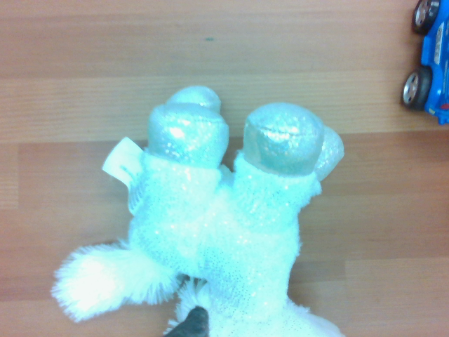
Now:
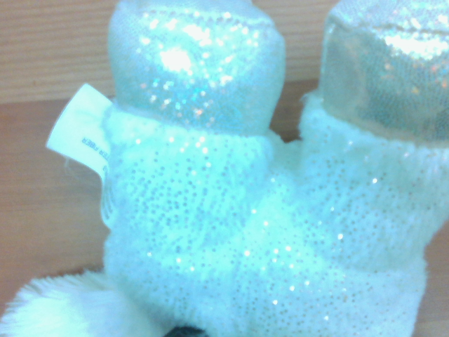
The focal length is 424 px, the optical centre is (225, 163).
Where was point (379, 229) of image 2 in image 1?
[266, 213]
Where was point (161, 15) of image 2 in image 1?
[173, 117]
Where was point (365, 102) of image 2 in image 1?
[258, 157]
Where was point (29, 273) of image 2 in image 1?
[76, 244]
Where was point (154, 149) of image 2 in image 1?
[166, 173]
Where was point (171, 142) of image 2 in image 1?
[174, 170]
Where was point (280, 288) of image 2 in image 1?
[220, 241]
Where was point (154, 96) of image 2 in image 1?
[168, 150]
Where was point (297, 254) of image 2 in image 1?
[229, 225]
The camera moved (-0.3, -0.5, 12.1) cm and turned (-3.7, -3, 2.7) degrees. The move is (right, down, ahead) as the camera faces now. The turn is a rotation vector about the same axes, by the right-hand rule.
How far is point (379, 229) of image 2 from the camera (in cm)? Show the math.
Match in image 1: (266, 213)
Lens distortion: small
Without the rotation = (266, 213) rotated by (3.7, 3, -2.7) degrees = (290, 183)
Parallax in x = 290 − 379 = -89 px
Pixels from centre = 290 − 225 = 65 px
Depth = (focal length × move right − pixels from centre × move ahead) / parallax = (424 × (-0.3) − 65 × 12.1) / (-89) = (-127.2 − 786.5) / (-89) = -913.7 / (-89) = 10.3 cm
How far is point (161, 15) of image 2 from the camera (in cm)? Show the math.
Match in image 1: (173, 117)
Lens distortion: small
Without the rotation = (173, 117) rotated by (3.7, 3, -2.7) degrees = (192, 91)
Parallax in y = 91 − 15 = 76 px
Pixels from centre = 91 − 163 = -72 px
Depth = (focal length × move down − pixels from centre × move ahead) / parallax = (424 × (-0.5) − (-72) × 12.1) / 76 = (-212 − (-871.2)) / 76 = 659.2 / 76 = 8.7 cm
